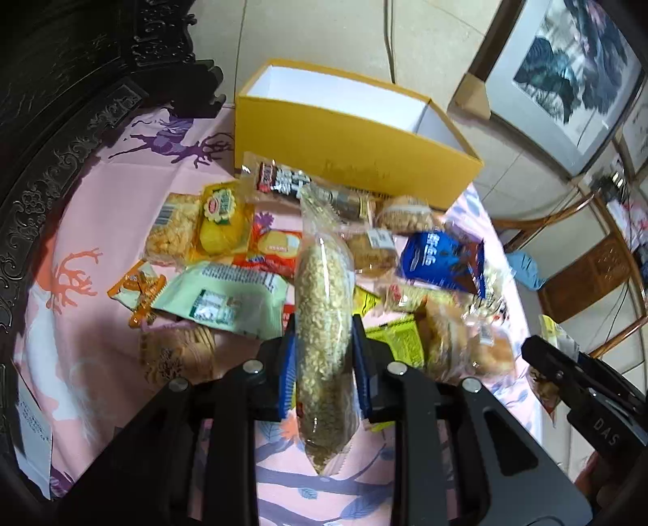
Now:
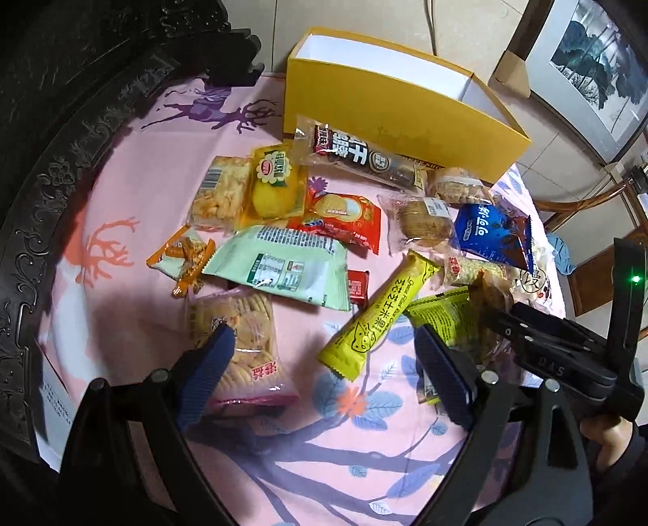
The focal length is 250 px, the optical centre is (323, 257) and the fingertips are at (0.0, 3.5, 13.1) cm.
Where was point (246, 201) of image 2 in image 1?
[195, 238]
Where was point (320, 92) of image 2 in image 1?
[268, 128]
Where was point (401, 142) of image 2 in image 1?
[348, 174]
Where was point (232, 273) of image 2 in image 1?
[177, 307]
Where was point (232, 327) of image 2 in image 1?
[178, 356]
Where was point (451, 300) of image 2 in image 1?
[395, 330]
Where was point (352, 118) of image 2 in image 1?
[300, 153]
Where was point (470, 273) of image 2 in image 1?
[413, 300]
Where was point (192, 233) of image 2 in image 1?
[147, 267]
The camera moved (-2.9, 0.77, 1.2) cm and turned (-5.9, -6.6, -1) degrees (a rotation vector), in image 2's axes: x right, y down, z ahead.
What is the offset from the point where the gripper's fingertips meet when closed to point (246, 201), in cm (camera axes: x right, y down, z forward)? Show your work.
Same point in image 1: (195, 238)
Lens distortion: too large to triangulate
Depth by eye ≈ 22.5 cm
Right of the camera ≈ -7.4 cm
Down from the camera ≈ -5.3 cm
From the fingertips = (right, down, depth) − fingertips = (-7.4, -5.3, 22.5) − (0.0, 3.5, 13.1) = (-7.4, -8.8, 9.4) cm
Would closing now pinch that exact spot? no
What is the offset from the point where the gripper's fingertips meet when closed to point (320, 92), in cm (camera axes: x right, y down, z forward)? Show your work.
Same point in image 1: (268, 128)
Lens distortion: too large to triangulate
Depth by eye ≈ 22.4 cm
Right of the camera ≈ -0.3 cm
Down from the camera ≈ -17.7 cm
From the fingertips = (right, down, depth) − fingertips = (-0.3, -17.7, 22.4) − (0.0, 3.5, 13.1) = (-0.3, -21.2, 9.3) cm
Would closing now pinch that exact spot? no
